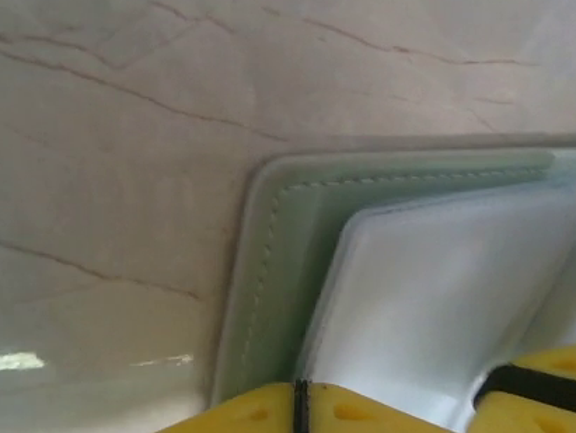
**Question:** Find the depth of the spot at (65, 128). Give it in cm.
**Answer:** 5.8 cm

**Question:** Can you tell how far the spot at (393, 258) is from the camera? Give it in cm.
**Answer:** 9.2 cm

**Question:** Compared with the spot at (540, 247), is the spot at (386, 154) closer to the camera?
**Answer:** yes

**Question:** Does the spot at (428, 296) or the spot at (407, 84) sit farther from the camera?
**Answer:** the spot at (428, 296)

